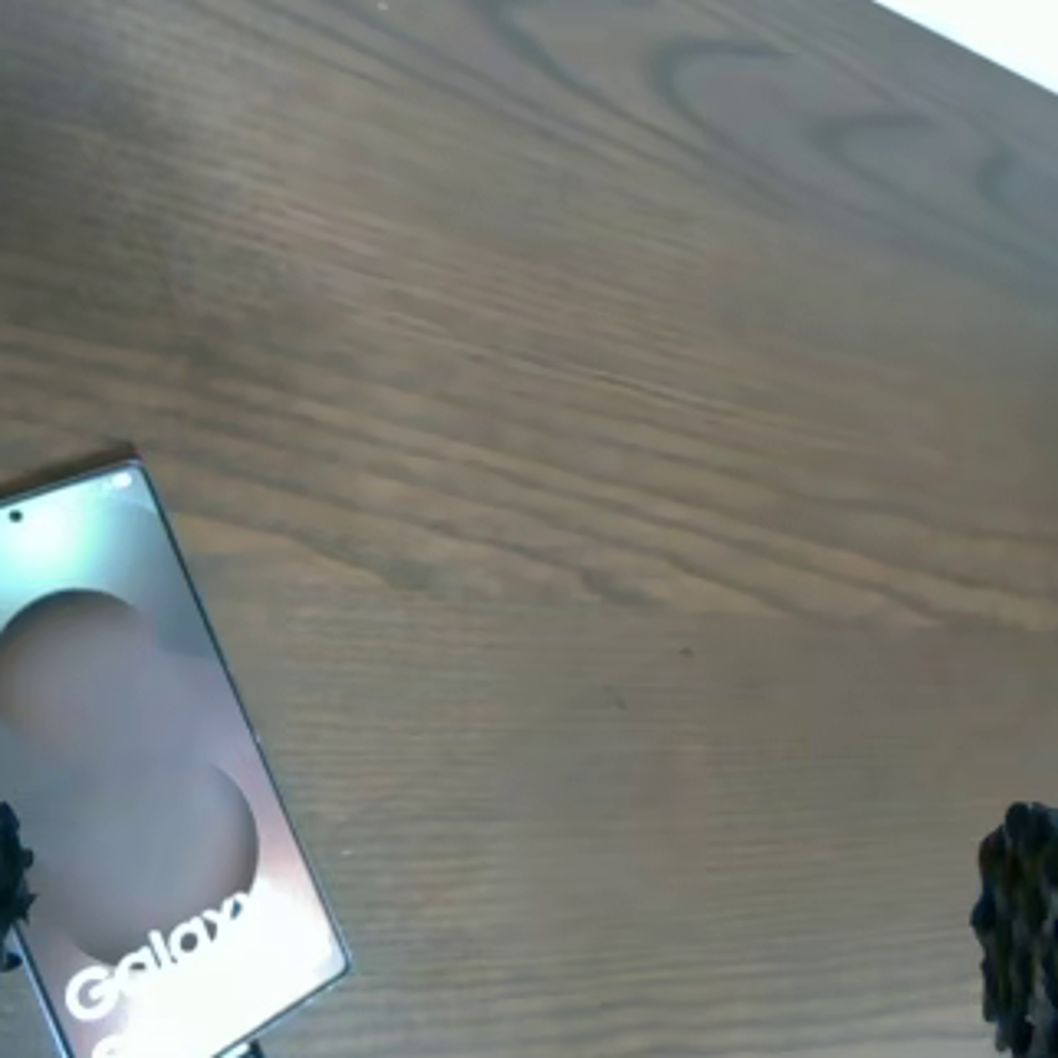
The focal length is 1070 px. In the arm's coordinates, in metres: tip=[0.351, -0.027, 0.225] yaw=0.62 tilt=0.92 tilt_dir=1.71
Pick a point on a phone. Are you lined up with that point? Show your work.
Phone: pixel (179, 931)
Going straight down, the gripper lands at: (48, 843)
Error right in the image ~ 0.037 m
Error up in the image ~ -0.021 m
Image right, in the arm's axes = (cos(yaw), sin(yaw)) = (cos(0.62), sin(0.62)) = (0.814, 0.581)
Image up, in the arm's axes = (-sin(yaw), cos(yaw)) = (-0.581, 0.814)
Move = error right * image right + error up * image up = 0.037 * (0.814, 0.581) + (-0.021) * (-0.581, 0.814) = (0.042, 0.004) m
Target = tip + move = (0.351, -0.027) + (0.042, 0.004) = (0.393, -0.023) m
Length of the move = sqrt(0.042**2 + 0.004**2) = 0.042 m
Lined up (within 0.02 m)? 0.042 >= 0.02, so no
